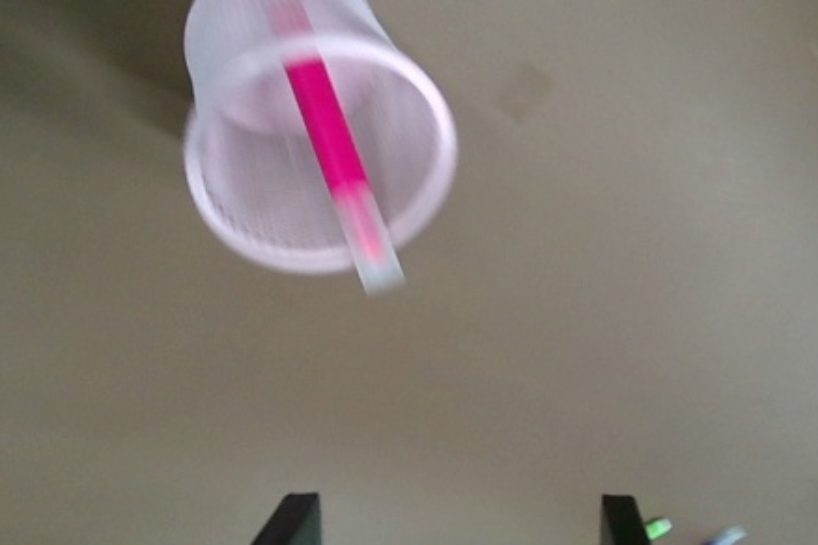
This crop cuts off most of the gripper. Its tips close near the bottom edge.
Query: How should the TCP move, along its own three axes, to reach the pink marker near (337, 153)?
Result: 2.1 inches to the left, 3.6 inches up and 4.5 inches forward.
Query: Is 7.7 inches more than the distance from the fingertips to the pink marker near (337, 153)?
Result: Yep.
